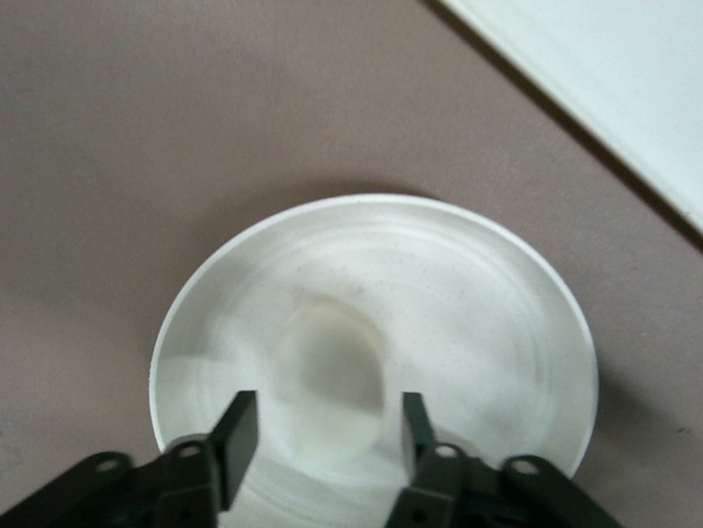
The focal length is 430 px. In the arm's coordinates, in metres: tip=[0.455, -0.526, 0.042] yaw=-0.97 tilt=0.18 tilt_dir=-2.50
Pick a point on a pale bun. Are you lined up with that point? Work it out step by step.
Pale bun: pixel (331, 370)
Spot straight below the gripper: (332, 381)
Error right in the picture ≈ 0.000 m
Error up in the picture ≈ 0.005 m
Picture right, in the arm's axes = (cos(yaw), sin(yaw)) = (cos(-0.97), sin(-0.97)) = (0.565, -0.825)
Picture up, in the arm's axes = (-sin(yaw), cos(yaw)) = (0.825, 0.565)
Move = error right × picture right + error up × picture up = 0.000 × (0.565, -0.825) + 0.005 × (0.825, 0.565) = (0.004, 0.003) m
New position = tip + move = (0.455, -0.526) + (0.004, 0.003) = (0.459, -0.523) m
Length of the move = √(0.004² + 0.003²) = 0.005 m
Lined up (within 0.02 m)? 0.005 < 0.02, so yes
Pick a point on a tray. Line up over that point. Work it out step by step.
Tray: pixel (615, 87)
Spot straight below the gripper: (332, 381)
Error right in the picture ≈ 0.116 m
Error up in the picture ≈ 0.125 m
Picture right, in the arm's axes = (cos(yaw), sin(yaw)) = (cos(-0.97), sin(-0.97)) = (0.565, -0.825)
Picture up, in the arm's axes = (-sin(yaw), cos(yaw)) = (0.825, 0.565)
Move = error right × picture right + error up × picture up = 0.116 × (0.565, -0.825) + 0.125 × (0.825, 0.565) = (0.169, -0.025) m
New position = tip + move = (0.455, -0.526) + (0.169, -0.025) = (0.624, -0.551) m
Length of the move = √(0.169² + (-0.025)²) = 0.171 m
Already lined up (within 0.02 m)? 0.171 ≥ 0.02, so no
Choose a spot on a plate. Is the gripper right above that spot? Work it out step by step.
Plate: pixel (494, 297)
Spot straight below the gripper: (332, 381)
Error right in the picture ≈ 0.071 m
Error up in the picture ≈ 0.042 m
Picture right, in the arm's axes = (cos(yaw), sin(yaw)) = (cos(-0.97), sin(-0.97)) = (0.565, -0.825)
Picture up, in the arm's axes = (-sin(yaw), cos(yaw)) = (0.825, 0.565)
Move = error right × picture right + error up × picture up = 0.071 × (0.565, -0.825) + 0.042 × (0.825, 0.565) = (0.075, -0.035) m
New position = tip + move = (0.455, -0.526) + (0.075, -0.035) = (0.530, -0.561) m
Length of the move = √(0.075² + (-0.035)²) = 0.083 m
Lined up (within 0.02 m)? 0.083 ≥ 0.02, so no
